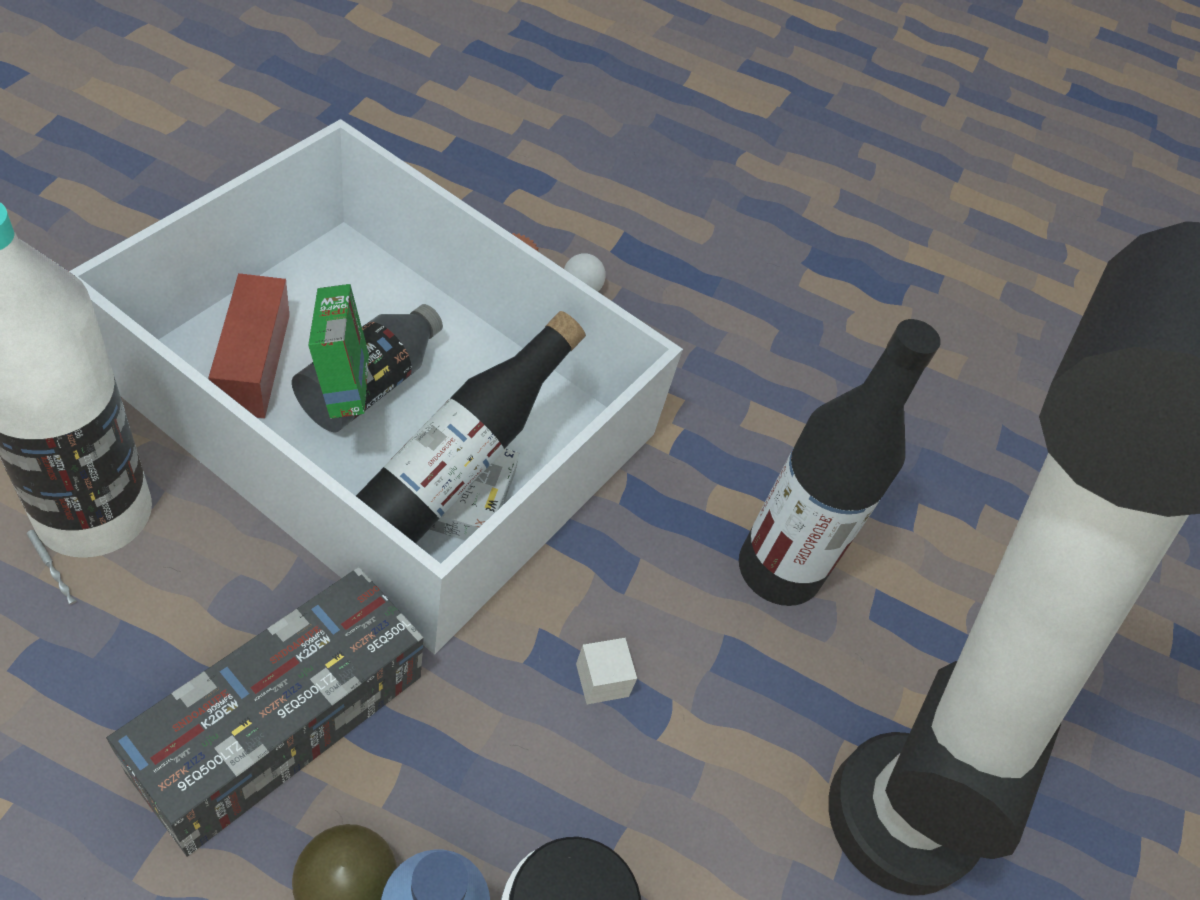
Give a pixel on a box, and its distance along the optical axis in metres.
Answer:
[268, 709], 0.716 metres

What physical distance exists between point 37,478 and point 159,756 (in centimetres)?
21.7

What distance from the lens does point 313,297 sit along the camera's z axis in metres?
1.026

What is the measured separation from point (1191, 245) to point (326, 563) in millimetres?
649

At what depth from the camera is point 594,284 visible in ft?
3.490

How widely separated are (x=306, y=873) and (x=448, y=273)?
1.863 ft

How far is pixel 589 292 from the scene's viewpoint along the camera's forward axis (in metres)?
0.926

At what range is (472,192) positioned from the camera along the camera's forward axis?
3.791ft

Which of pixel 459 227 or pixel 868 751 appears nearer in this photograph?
pixel 868 751

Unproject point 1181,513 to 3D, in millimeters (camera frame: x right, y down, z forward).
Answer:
(241, 26, 443)

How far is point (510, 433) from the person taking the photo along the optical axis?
84.9cm

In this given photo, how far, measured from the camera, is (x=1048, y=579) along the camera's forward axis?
1.734ft

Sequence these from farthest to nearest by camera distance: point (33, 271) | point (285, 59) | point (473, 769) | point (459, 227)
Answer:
point (285, 59) > point (459, 227) > point (473, 769) > point (33, 271)

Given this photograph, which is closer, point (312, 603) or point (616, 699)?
point (312, 603)

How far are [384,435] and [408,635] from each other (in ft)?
0.782

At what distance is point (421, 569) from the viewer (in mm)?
750

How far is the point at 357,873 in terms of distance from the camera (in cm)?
66.9

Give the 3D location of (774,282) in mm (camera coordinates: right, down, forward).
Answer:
(187, -180, 1150)
